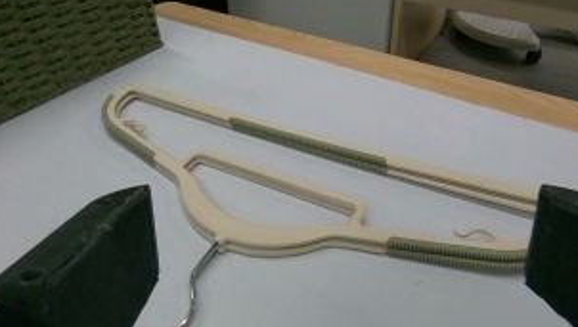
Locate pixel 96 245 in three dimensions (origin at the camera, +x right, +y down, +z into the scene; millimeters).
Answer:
(-32, 14, 70)

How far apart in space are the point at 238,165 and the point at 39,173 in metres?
0.169

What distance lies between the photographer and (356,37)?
1602mm

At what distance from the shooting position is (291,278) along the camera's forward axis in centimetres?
26.0

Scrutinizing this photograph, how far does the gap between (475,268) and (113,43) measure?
436 mm

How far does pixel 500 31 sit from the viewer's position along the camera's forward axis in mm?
1684

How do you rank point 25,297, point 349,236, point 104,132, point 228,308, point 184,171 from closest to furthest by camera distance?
point 25,297 → point 228,308 → point 349,236 → point 184,171 → point 104,132

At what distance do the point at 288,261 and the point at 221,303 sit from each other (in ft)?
0.163

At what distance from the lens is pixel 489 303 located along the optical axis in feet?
0.776

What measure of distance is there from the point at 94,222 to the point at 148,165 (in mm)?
291

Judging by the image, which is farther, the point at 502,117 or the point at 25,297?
the point at 502,117

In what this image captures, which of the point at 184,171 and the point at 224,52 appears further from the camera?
the point at 224,52

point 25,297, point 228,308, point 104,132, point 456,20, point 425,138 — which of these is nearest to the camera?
point 25,297

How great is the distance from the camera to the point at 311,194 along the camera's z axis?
12.34 inches

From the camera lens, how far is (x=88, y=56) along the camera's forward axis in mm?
460

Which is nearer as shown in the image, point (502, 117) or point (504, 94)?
point (502, 117)

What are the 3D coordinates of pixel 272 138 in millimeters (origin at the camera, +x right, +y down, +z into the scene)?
(-14, -22, 368)

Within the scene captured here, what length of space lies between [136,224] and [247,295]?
0.595ft

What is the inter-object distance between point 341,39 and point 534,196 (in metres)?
1.451

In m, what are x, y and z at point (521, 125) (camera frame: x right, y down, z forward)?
(0.209, -0.034, 0.366)

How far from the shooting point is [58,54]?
1.424 feet

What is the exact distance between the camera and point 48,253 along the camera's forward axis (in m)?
0.066

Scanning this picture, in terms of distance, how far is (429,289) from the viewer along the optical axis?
0.809ft
